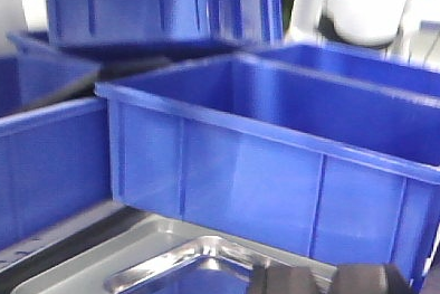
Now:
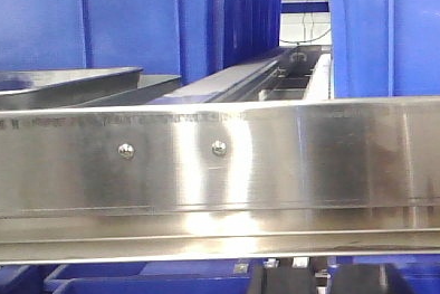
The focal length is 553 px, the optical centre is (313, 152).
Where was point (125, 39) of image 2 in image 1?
[344, 239]
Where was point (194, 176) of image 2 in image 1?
out of view
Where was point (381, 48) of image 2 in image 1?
out of view
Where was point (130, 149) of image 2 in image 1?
out of view
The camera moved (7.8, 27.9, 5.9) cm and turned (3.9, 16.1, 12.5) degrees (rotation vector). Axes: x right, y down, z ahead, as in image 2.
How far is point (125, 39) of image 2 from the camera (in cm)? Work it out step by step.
Match in image 1: (344, 239)
Lens distortion: small
Corrected for the turn = (344, 239) rotated by (-3.9, -16.1, -12.5) degrees = (210, 288)
Disparity in y = 288 - 39 = 249 px
Pixels from centre = 288 - 152 = 136 px
Depth = (focal length * move down - pixels from centre * move ahead) / disparity = (553 * 27.9 - 136 * 5.9) / 249 = (15428.7 - 802.4) / 249 = 14626.3 / 249 = 58.7 cm
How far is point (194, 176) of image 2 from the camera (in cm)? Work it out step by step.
Match in image 1: out of view, so can't triangulate
Depth: about 33.0 cm
